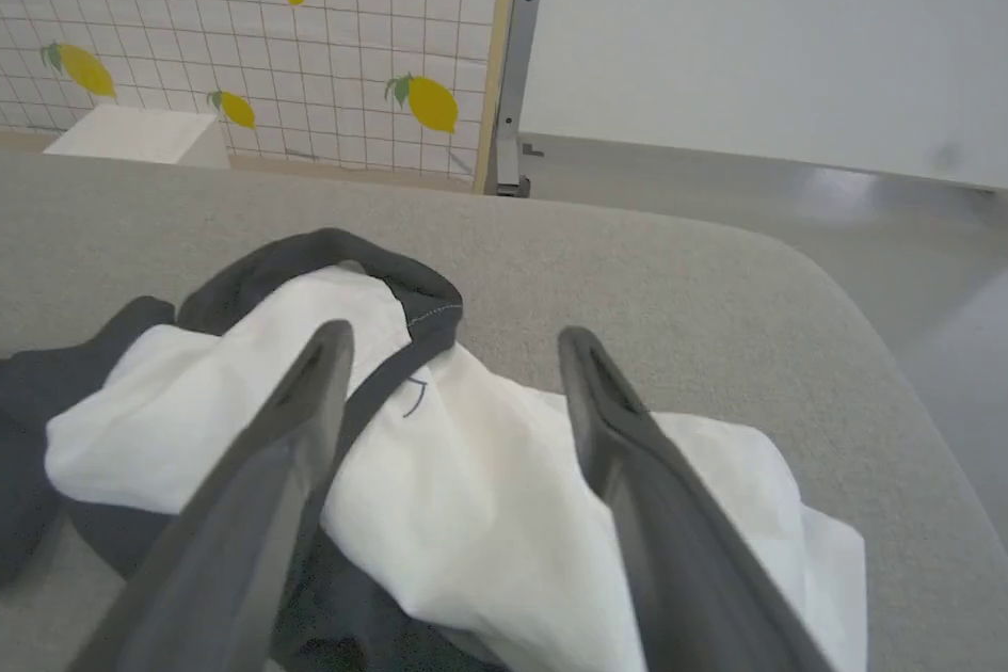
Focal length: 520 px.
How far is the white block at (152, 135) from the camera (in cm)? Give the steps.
Physical span ~ 24.6 cm
Edges: (71, 128), (225, 142)
Span in pixels = sqrt((225 - 71)**2 + (142 - 128)**2) = 155 px
Depth = focal length * physical span / span in pixels = 520 * 24.6 / 155 = 82.5 cm
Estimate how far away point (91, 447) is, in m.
0.190
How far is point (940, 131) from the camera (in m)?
0.945
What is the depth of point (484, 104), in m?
0.823
